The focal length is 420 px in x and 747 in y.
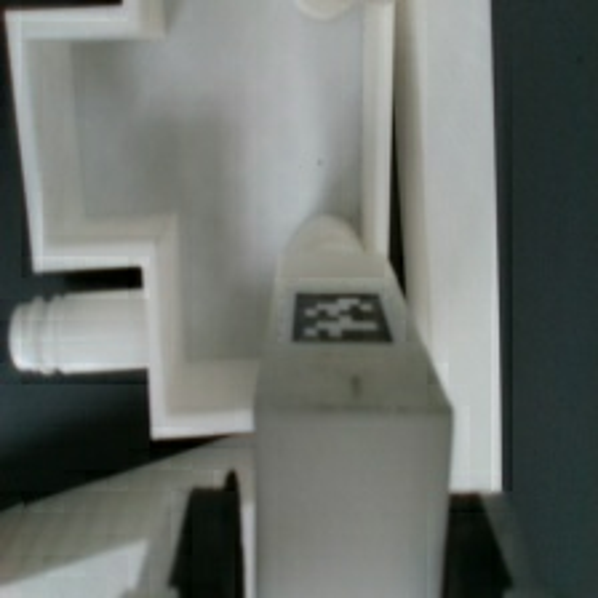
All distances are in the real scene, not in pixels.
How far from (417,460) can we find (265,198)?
9.4cm

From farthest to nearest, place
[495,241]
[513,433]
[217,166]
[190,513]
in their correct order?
[513,433] → [217,166] → [495,241] → [190,513]

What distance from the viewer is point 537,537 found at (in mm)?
176

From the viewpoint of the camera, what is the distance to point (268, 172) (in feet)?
0.480

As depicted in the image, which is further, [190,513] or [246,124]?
[246,124]

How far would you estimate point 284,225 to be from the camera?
14.9cm

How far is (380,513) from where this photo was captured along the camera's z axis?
0.065 metres

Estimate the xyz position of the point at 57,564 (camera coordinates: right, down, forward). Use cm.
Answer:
(-7.9, 4.9, 13.7)

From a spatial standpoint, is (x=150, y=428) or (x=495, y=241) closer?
(x=495, y=241)

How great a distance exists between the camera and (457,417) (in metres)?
0.132

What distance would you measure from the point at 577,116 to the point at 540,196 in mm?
19

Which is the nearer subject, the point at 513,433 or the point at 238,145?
the point at 238,145

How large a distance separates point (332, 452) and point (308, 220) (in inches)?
3.58

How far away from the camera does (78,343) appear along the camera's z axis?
136mm

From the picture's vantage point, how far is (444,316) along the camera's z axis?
128mm

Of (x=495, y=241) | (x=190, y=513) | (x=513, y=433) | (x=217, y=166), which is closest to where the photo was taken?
(x=190, y=513)

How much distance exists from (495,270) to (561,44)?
0.058 meters

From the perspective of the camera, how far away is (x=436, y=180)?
12.2 centimetres

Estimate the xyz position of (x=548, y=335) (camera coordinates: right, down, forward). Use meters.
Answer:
(0.094, 0.009, 0.162)

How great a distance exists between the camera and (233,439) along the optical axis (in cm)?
15.2

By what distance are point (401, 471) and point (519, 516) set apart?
0.449ft

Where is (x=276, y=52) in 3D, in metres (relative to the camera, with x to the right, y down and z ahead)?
(-0.009, -0.045, 0.140)
